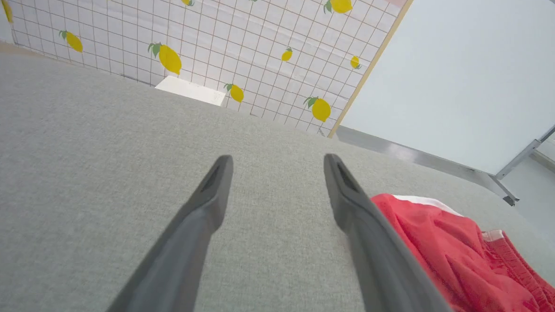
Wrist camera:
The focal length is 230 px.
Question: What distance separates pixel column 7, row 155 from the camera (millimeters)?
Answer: Around 181 mm

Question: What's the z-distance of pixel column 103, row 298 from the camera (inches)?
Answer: Around 5.6 in

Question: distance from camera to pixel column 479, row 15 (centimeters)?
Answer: Around 79.3 cm

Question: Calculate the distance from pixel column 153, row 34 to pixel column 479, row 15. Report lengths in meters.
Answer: Around 1.111 m

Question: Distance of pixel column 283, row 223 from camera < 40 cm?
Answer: Yep

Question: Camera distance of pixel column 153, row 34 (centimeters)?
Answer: Around 68.2 cm

